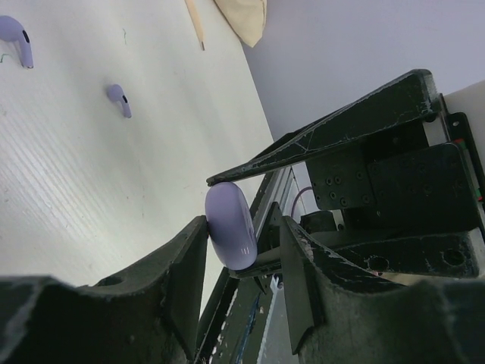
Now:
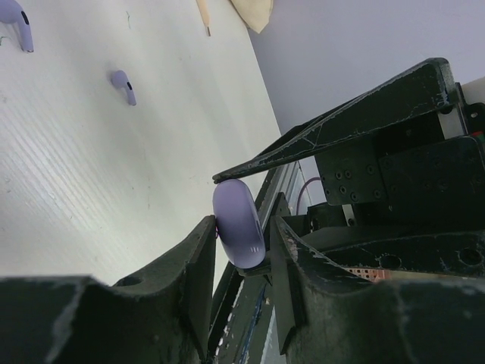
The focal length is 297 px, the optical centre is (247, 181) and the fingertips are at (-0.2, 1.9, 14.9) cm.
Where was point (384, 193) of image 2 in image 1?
[373, 198]
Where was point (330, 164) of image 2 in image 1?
[321, 170]
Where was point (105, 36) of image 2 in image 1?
[102, 52]
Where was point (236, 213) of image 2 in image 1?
[228, 214]
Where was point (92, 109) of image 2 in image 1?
[88, 122]
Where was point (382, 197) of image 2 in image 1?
[370, 202]
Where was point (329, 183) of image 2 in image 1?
[319, 189]
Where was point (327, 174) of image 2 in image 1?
[318, 180]
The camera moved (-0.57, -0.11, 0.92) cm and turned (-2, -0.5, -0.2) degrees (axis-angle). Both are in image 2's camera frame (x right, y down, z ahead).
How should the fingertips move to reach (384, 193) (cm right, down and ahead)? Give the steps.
In image 1: (373, 198)
Lens distortion: small
Without the rotation = (373, 198) rotated by (2, 0.5, 0.2) degrees = (376, 188)
Parallax in x = 376 - 384 = -8 px, too small to triangulate
Depth by eye: about 16.6 cm
Right of the camera = (x - centre x) * depth / focal length = (384 - 247) * 16.6 / 297 = 7.7 cm
Down from the camera = (y - centre y) * depth / focal length = (193 - 181) * 16.6 / 297 = 0.7 cm
From the fingertips = (right, down, depth) - fingertips = (7.7, 0.7, 16.6) - (-0.2, 1.9, 14.9) = (7.9, -1.2, 1.7) cm
Would closing now pinch that exact spot? no
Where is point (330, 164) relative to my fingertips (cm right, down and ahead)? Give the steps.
In image 1: (321, 170)
Lens distortion: small
Without the rotation = (321, 170) rotated by (2, 0.5, 0.2) degrees = (324, 160)
Parallax in x = 324 - 330 = -6 px, too small to triangulate
Depth by eye: about 19.5 cm
Right of the camera = (x - centre x) * depth / focal length = (330 - 247) * 19.5 / 297 = 5.4 cm
Down from the camera = (y - centre y) * depth / focal length = (164 - 181) * 19.5 / 297 = -1.1 cm
From the fingertips = (right, down, depth) - fingertips = (5.4, -1.1, 19.5) - (-0.2, 1.9, 14.9) = (5.6, -3.0, 4.6) cm
Would closing now pinch that exact spot? no
